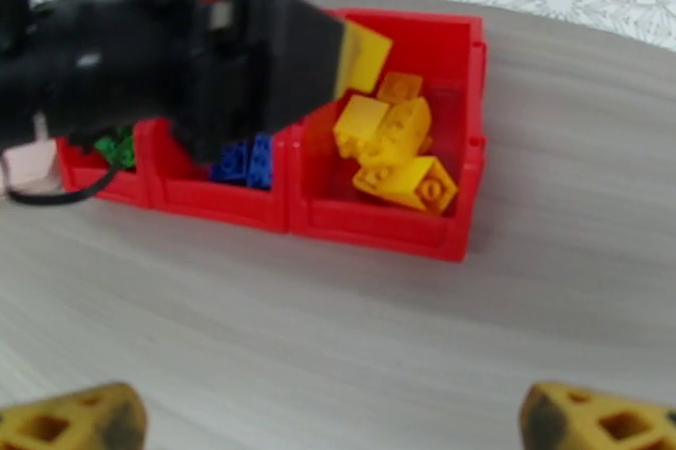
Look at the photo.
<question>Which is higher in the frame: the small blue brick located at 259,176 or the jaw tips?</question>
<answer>The small blue brick located at 259,176 is higher in the frame.</answer>
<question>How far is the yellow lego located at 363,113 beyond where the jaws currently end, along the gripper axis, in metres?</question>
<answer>Approx. 0.273 m.</answer>
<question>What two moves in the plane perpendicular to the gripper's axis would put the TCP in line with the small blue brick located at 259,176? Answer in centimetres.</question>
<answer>The alignment correction needed for the small blue brick located at 259,176 in the gripper's own frame is 6.2 cm left and 6.0 cm down.</answer>
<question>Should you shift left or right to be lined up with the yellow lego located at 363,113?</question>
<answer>Right, I think.</answer>
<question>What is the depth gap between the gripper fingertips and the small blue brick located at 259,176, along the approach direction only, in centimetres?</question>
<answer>The small blue brick located at 259,176 is 25.2 cm ahead.</answer>
